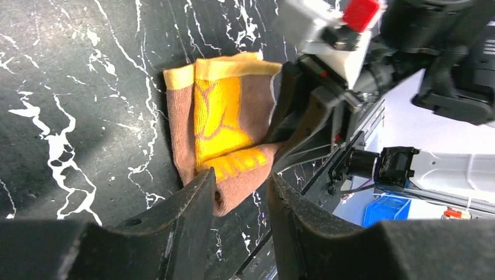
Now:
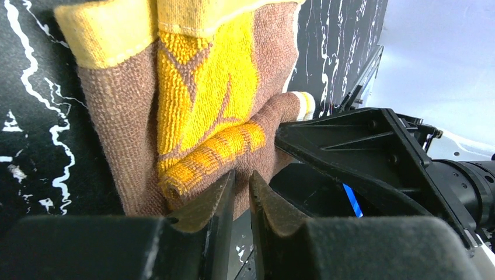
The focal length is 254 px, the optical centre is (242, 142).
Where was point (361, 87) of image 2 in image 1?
[362, 132]
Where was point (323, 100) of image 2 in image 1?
hidden
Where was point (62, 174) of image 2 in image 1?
[152, 141]
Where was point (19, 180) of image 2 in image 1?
[138, 139]
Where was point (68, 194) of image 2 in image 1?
[152, 151]
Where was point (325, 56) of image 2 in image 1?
hidden
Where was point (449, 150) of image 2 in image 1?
[436, 178]
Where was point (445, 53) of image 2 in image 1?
hidden
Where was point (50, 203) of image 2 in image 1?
[146, 152]
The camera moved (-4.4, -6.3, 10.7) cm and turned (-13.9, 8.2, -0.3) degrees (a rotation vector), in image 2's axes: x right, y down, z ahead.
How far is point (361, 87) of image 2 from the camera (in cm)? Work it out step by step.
Match in image 1: (362, 132)
Lens distortion: small
With the camera's turn undone = (362, 132) rotated by (13.9, -8.2, 0.3) degrees = (324, 71)
Disparity in x = 324 - 361 = -37 px
Pixels from centre = 324 - 242 = 82 px
Depth = (focal length * move right - pixels from centre * move ahead) / disparity = (254 * (-4.4) - 82 * 10.7) / (-37) = (-1117.6 - 877.4) / (-37) = -1995 / (-37) = 53.9 cm
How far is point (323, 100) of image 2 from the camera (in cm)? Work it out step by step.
Match in image 1: hidden, so can't triangulate
Estimated depth ≈ 33.8 cm
